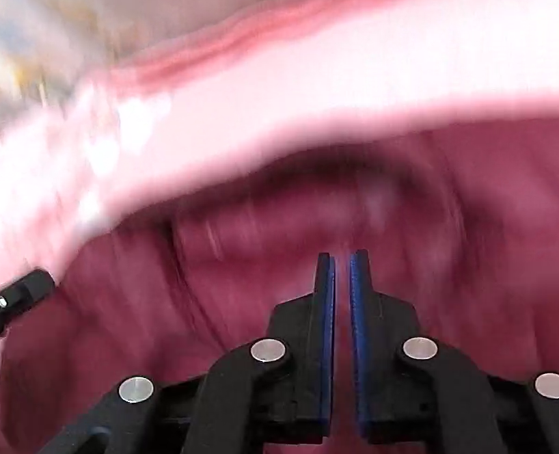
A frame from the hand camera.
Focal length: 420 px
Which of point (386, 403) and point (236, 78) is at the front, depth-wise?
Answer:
Pretty sure it's point (386, 403).
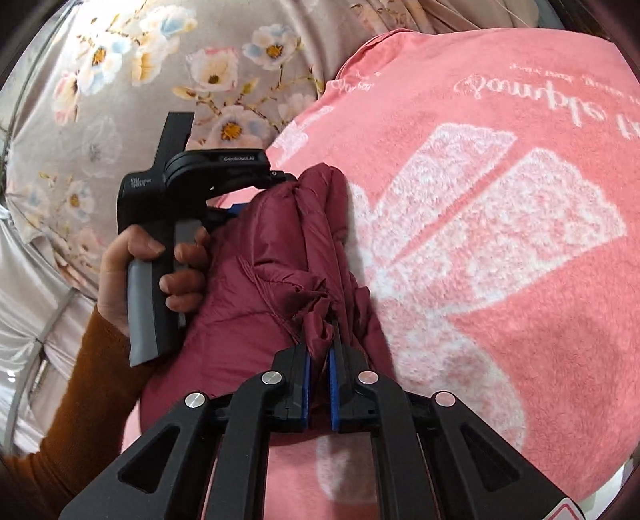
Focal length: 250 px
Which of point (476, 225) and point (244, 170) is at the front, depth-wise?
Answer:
Pretty sure it's point (476, 225).
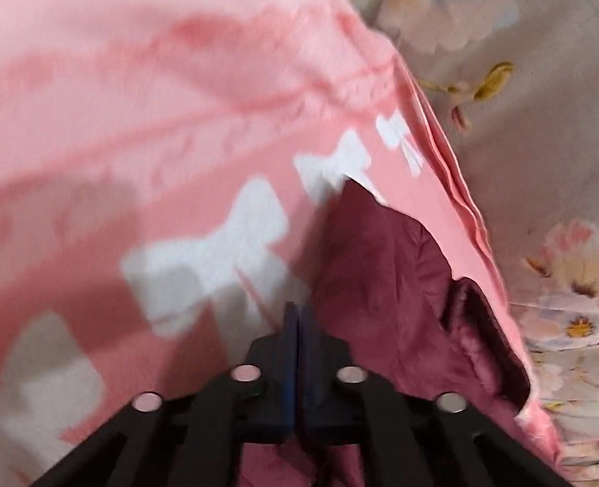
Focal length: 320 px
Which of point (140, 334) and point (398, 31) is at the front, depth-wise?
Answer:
Pretty sure it's point (140, 334).
